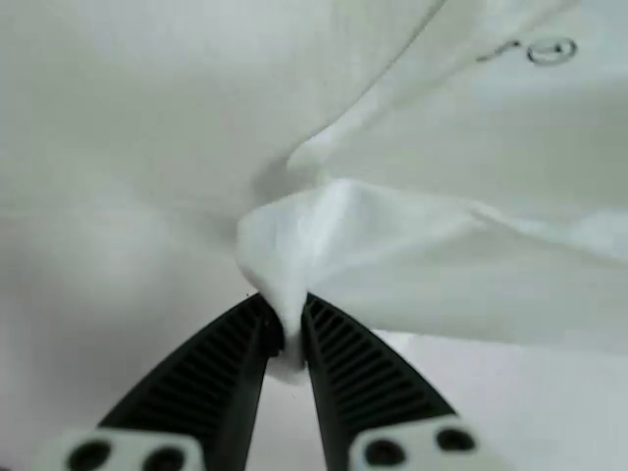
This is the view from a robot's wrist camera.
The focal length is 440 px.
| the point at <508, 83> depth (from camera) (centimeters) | 16.4 |
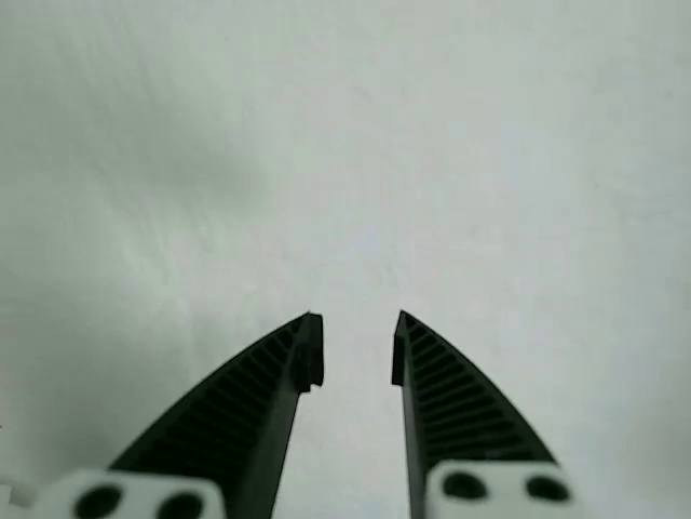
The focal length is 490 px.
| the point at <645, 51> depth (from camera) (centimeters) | 15.7 |
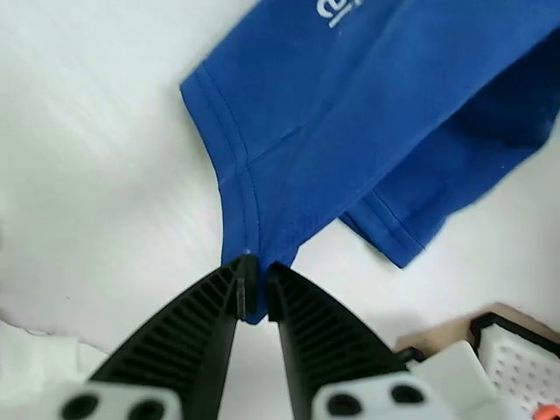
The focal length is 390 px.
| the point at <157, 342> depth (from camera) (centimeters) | 9.0 |
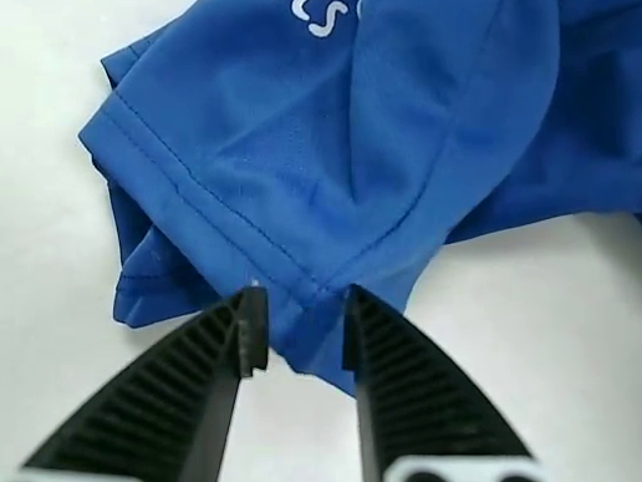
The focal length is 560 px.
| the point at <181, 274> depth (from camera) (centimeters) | 19.5 |
